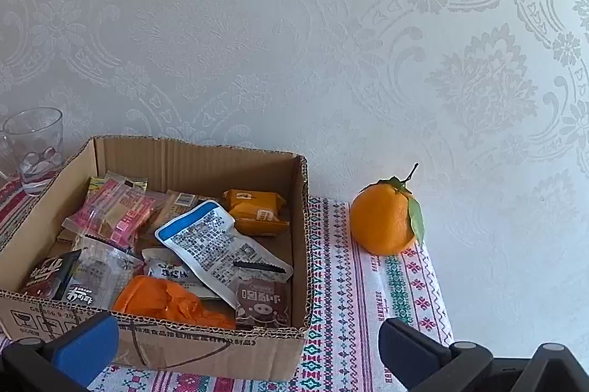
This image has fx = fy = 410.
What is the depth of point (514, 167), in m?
0.463
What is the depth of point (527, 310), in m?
0.605
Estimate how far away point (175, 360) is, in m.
0.282
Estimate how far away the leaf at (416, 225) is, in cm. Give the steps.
Physical span ≈ 5.1 cm
Opposite edges: (411, 197), (420, 244)
Span in pixels = √((420 − 411)² + (244 − 197)²) = 48 px
Distance = focal length × physical span / span in pixels = 410 × 5.1 / 48 = 43.6 cm
